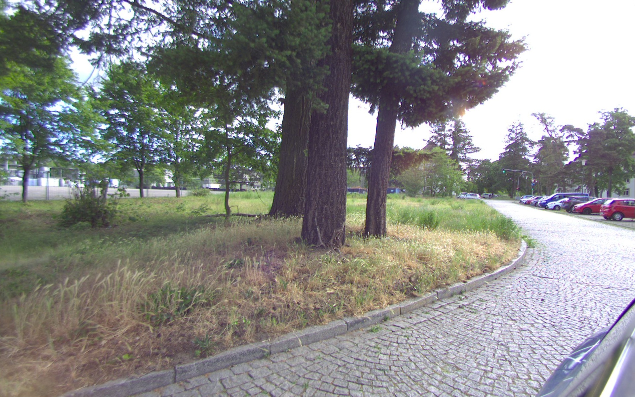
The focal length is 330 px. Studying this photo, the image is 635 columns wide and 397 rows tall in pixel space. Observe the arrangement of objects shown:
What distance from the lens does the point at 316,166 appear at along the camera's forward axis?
550cm

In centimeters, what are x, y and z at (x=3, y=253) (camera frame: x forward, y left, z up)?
(587, 553, -101)

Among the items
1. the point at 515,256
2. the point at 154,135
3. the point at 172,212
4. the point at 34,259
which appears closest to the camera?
the point at 34,259

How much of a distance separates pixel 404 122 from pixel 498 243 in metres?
4.71

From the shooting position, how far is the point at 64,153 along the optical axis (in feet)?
67.3

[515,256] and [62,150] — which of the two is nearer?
[515,256]

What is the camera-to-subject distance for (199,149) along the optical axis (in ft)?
38.2

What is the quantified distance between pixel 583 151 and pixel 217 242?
6931 centimetres

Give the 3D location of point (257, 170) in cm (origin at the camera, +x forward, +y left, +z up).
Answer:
(1157, 196, 80)

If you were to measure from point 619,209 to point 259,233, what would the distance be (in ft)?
86.6

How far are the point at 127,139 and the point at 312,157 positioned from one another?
73.2 feet

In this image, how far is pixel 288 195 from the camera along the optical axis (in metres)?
8.62

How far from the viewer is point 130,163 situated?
2383 centimetres

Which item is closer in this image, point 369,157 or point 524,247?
point 369,157

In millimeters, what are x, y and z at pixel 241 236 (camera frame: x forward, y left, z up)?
(6626, 1454, -801)

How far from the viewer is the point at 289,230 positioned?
6968 mm

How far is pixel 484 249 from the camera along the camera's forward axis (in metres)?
7.53

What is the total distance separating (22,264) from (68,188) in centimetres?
465

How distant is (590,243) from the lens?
10421mm

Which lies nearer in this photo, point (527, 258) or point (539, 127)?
point (527, 258)

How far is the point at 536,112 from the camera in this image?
74.9m

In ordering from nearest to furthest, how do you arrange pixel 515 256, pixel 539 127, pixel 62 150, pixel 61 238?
pixel 61 238
pixel 515 256
pixel 62 150
pixel 539 127

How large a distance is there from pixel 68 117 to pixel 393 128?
58.0 feet
